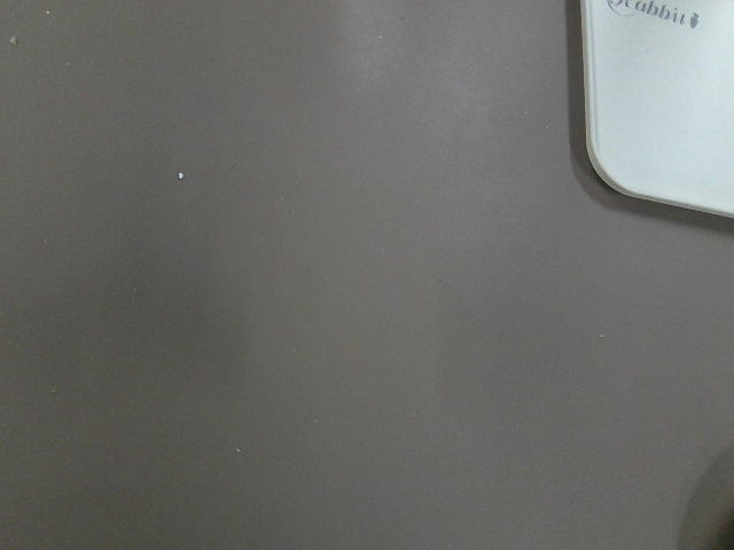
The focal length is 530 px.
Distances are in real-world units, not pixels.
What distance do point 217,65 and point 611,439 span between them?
12.52 inches

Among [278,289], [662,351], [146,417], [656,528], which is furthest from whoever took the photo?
[662,351]

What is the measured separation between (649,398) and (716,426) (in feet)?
0.168

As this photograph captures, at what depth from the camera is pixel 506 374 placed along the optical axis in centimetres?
30.7

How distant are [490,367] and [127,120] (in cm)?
24.2

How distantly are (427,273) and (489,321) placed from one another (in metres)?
0.046

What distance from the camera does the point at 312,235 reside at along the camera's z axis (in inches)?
11.74

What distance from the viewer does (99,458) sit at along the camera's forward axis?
245 mm

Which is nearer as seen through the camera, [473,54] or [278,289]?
[278,289]

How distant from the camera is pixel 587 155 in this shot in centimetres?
36.2

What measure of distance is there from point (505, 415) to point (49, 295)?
24.5 centimetres

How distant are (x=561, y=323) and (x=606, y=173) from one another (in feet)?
0.359

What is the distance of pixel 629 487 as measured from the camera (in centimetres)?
30.9

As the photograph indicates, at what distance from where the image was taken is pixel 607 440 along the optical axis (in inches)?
12.33

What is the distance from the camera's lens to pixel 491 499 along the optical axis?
0.287 m

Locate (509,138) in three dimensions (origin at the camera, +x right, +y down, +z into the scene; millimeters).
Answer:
(93, -92, 349)

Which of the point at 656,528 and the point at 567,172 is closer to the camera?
the point at 656,528

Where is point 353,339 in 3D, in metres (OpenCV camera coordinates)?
(-0.007, 0.033, 0.289)

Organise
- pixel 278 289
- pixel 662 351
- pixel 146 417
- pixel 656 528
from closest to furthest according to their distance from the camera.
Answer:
pixel 146 417, pixel 278 289, pixel 656 528, pixel 662 351

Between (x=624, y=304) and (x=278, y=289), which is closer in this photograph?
(x=278, y=289)

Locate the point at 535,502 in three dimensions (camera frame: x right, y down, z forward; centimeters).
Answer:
(9.2, 12.3, 29.3)

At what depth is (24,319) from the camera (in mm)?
251

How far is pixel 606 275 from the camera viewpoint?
0.342 meters
